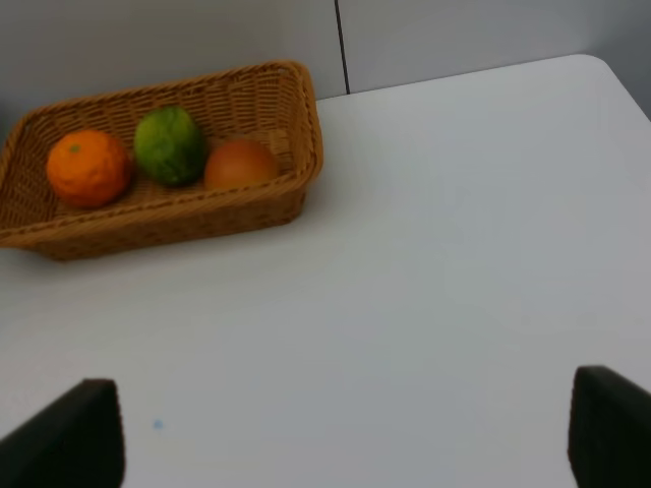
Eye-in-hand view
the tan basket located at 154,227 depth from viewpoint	20.4 inches.
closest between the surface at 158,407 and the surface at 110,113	The surface at 158,407.
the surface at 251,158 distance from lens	21.1 inches.
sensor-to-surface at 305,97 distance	22.7 inches.
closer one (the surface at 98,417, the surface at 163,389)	The surface at 98,417.
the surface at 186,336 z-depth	19.0 inches.
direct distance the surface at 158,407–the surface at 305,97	12.0 inches.
